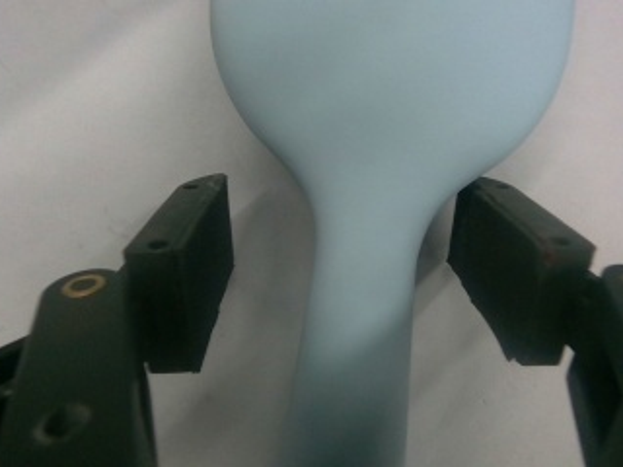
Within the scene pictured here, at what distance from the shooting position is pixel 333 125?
7.3cm

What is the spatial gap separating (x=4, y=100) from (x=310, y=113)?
0.09 metres

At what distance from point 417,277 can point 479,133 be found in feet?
0.15

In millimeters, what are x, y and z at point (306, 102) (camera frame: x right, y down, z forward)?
(-1, -23, 72)

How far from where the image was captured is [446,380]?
105 mm

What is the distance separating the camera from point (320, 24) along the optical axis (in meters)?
0.07

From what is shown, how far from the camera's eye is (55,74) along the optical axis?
11.2cm

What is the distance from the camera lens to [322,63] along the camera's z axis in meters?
0.07

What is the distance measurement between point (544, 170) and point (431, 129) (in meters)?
0.06

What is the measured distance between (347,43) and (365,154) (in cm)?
1.9

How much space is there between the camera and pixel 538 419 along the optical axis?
0.10 m

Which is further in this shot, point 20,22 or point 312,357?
point 20,22

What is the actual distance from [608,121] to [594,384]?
8.4 centimetres

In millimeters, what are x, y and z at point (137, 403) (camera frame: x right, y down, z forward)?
(-19, 19, 47)

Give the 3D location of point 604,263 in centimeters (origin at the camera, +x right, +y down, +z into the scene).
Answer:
(7.7, 0.8, 10.9)

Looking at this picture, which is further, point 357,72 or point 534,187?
point 534,187

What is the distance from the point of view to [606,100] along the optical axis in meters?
0.11

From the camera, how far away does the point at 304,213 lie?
10.8 centimetres

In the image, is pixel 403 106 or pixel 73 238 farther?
pixel 73 238

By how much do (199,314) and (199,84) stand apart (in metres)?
0.07

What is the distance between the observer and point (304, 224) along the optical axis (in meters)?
0.11
